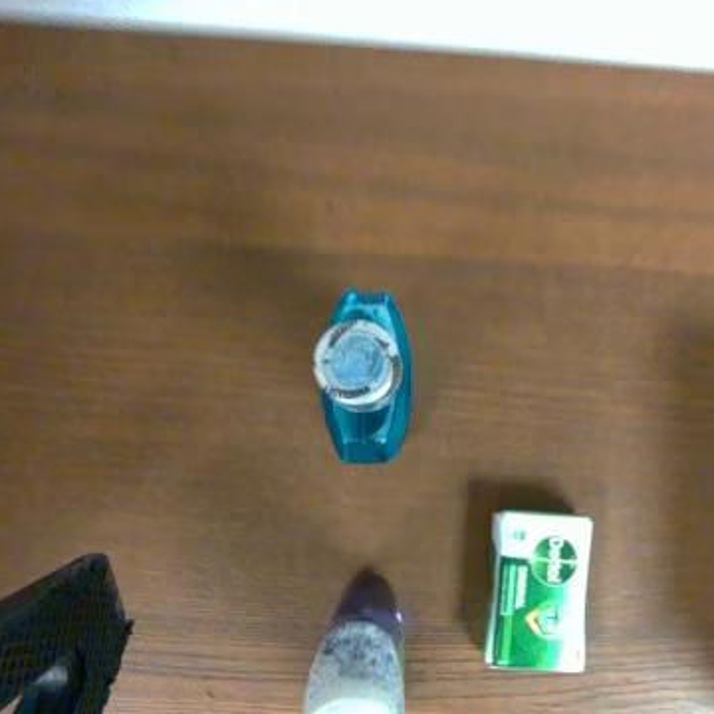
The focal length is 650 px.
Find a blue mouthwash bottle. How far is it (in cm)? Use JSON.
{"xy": [363, 373], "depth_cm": 23.4}
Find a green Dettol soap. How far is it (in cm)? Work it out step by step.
Position in the image: (536, 637)
Edges: (533, 670), (543, 513)
Span in the image = √((543 − 533)² + (670 − 513)²) = 157 px
Physical span ≈ 8.7 cm
Distance from the camera = focal length × physical span ÷ span in the image = 650 × 8.7 ÷ 157 = 36.0 cm
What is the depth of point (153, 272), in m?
0.415
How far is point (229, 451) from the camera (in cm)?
40.0
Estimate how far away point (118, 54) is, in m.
0.436
